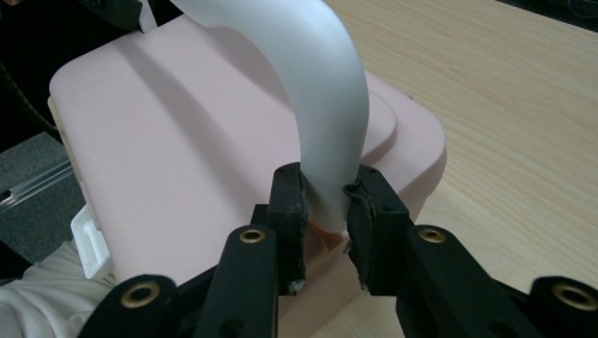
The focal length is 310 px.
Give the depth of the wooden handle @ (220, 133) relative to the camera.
Not visible
